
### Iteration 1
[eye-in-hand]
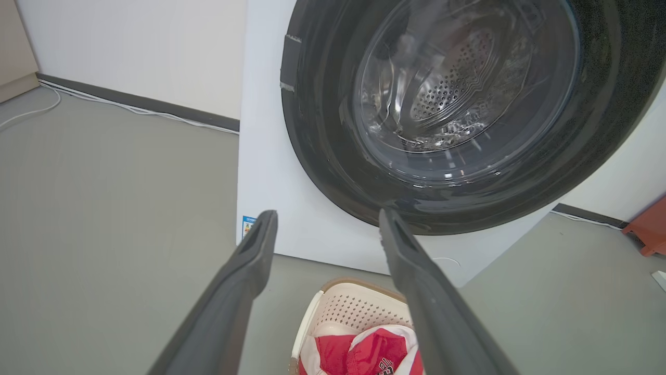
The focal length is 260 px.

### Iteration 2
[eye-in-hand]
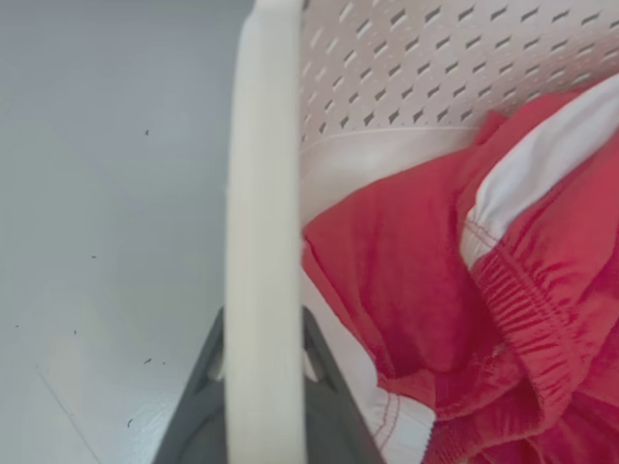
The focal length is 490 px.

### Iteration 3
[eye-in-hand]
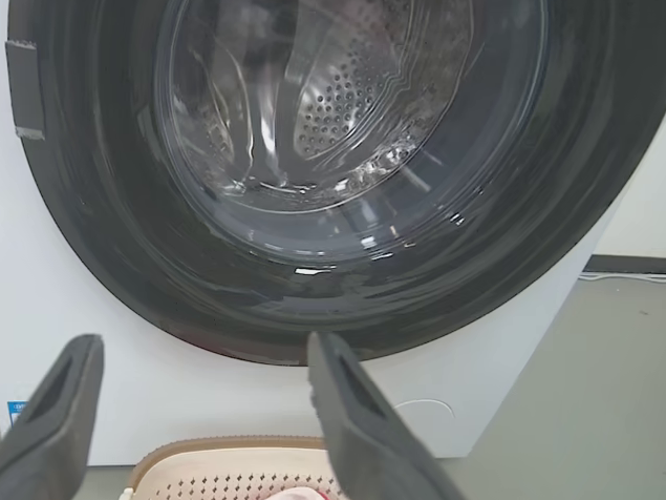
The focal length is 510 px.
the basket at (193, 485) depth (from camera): 49.7 centimetres.
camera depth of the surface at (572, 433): 89.2 centimetres.
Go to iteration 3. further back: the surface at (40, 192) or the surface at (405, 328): The surface at (405, 328).
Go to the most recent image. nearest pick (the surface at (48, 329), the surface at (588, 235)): The surface at (48, 329).
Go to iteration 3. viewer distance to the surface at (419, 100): 49.2 centimetres.
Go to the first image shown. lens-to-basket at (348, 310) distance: 52.9 centimetres.
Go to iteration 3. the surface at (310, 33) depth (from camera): 43.0 centimetres.
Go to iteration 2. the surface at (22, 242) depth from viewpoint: 22.6 centimetres.
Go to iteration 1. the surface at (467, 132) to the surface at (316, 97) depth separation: 8.5 centimetres.
